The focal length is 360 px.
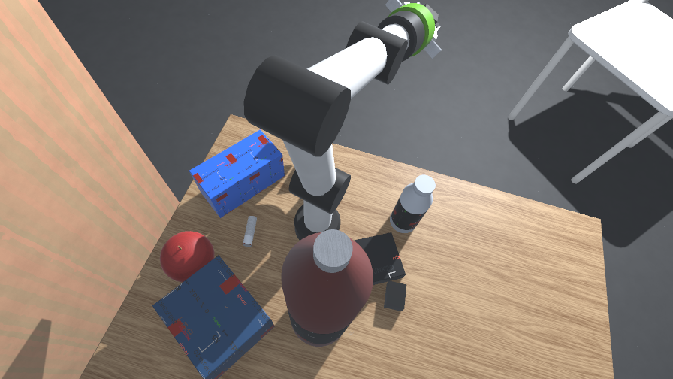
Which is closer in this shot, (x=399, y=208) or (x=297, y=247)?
(x=297, y=247)

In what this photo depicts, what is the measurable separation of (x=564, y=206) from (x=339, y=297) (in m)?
1.449

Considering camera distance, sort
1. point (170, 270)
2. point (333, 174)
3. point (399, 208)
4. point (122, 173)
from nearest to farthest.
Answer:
point (333, 174), point (170, 270), point (399, 208), point (122, 173)

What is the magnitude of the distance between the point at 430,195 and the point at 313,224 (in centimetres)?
17.9

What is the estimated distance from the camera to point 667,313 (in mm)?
1254

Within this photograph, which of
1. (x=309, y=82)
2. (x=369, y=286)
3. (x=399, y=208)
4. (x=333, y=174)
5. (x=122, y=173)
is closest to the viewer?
(x=309, y=82)

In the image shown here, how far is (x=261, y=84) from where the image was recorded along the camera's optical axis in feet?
0.845

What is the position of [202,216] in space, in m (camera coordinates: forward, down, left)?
(0.607, 0.047, 0.228)

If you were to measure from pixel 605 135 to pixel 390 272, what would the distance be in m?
1.601

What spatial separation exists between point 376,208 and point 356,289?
1.102 feet

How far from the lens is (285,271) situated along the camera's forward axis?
0.331 metres

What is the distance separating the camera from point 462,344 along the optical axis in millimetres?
541

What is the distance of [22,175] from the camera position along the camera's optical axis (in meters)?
0.673

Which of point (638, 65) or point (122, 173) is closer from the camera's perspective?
point (122, 173)

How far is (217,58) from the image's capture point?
5.485 feet

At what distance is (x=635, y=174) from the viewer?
1.533 metres

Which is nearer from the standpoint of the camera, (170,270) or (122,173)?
(170,270)

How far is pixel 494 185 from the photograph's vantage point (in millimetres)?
1453

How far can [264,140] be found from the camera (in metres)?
0.601

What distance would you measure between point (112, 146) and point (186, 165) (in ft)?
1.666

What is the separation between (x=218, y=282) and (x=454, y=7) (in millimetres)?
2056

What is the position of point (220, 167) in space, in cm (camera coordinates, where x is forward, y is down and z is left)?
(57.1, -3.5, 18.5)

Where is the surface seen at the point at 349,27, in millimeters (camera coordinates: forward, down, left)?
(1846, -836, -68)
